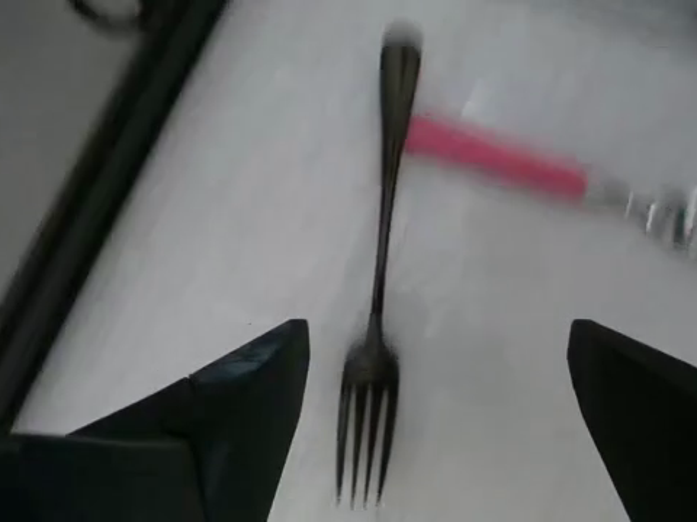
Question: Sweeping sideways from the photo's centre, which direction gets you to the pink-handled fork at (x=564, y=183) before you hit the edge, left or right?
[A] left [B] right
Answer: [B]

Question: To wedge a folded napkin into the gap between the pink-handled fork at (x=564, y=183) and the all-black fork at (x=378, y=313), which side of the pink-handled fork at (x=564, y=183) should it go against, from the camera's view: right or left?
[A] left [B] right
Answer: [A]

